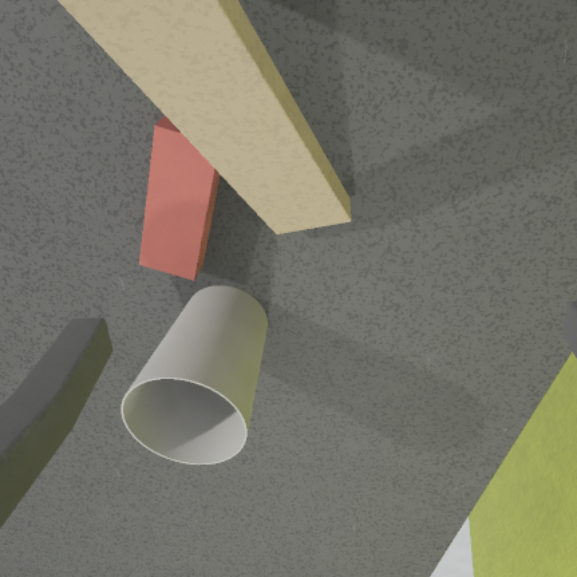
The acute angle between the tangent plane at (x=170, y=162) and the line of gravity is 90 degrees.
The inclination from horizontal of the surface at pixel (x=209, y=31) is 35 degrees.
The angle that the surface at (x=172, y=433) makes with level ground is 85 degrees.
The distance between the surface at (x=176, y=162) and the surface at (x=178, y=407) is 15.9 cm.
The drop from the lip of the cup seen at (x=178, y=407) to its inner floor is 8.9 cm.
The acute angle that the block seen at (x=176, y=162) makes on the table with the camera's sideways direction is 77 degrees.
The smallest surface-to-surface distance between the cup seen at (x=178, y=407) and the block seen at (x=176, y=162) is 1.6 cm.
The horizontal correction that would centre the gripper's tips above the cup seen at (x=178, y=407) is 20.0 cm.
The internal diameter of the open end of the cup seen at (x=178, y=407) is 7.1 cm.
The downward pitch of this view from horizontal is 52 degrees.
